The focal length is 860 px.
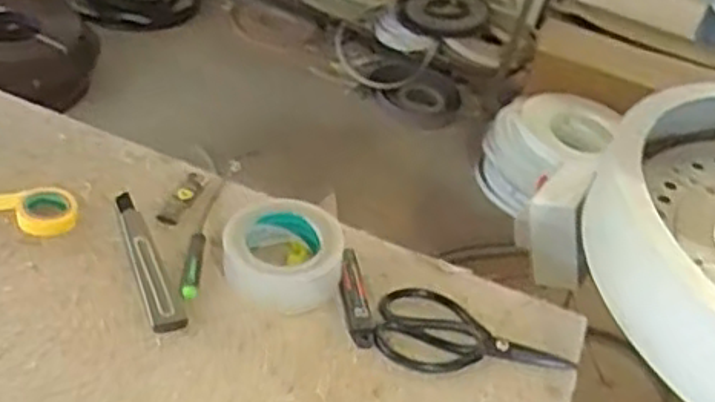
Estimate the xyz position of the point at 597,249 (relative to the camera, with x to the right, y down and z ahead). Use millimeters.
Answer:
(294, 59, 1057)

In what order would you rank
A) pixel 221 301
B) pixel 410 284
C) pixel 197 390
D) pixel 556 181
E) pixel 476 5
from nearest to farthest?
pixel 197 390 < pixel 221 301 < pixel 410 284 < pixel 556 181 < pixel 476 5

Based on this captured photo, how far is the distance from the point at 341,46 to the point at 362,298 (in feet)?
6.826

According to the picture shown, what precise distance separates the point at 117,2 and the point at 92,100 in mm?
325

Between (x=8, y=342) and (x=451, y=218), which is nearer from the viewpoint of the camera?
(x=8, y=342)

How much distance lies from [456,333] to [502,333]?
46mm

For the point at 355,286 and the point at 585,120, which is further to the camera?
the point at 585,120

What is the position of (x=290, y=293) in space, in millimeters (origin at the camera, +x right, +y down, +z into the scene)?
(-64, 88, 819)

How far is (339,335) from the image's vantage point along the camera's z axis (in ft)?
2.638

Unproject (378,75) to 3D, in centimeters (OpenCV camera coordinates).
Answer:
(6.8, -40.9, 281.7)

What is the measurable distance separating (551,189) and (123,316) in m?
0.591

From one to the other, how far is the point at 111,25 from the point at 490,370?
233.4 centimetres

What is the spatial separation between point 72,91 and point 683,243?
176.2cm

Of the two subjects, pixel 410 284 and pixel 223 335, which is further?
pixel 410 284

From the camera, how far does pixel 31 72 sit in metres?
2.310

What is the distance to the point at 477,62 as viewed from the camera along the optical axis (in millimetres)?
2689

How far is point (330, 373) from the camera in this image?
76.7 cm

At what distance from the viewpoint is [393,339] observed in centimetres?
82.0

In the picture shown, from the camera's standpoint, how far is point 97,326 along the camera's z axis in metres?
0.768

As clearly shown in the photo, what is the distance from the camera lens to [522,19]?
267.6cm

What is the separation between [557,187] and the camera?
1.117 m

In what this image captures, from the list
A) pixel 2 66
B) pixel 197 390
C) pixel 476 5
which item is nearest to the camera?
pixel 197 390

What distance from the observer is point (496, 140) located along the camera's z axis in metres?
2.447
